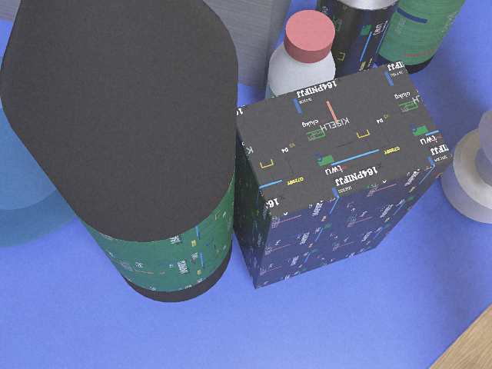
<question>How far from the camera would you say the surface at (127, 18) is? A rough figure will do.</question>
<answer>approximately 16 cm</answer>
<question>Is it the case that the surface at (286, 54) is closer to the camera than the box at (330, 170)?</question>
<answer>no</answer>
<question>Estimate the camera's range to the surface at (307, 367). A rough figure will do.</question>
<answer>approximately 40 cm</answer>
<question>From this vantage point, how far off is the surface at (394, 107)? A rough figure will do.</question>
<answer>approximately 29 cm</answer>
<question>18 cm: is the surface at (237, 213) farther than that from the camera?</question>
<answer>yes</answer>
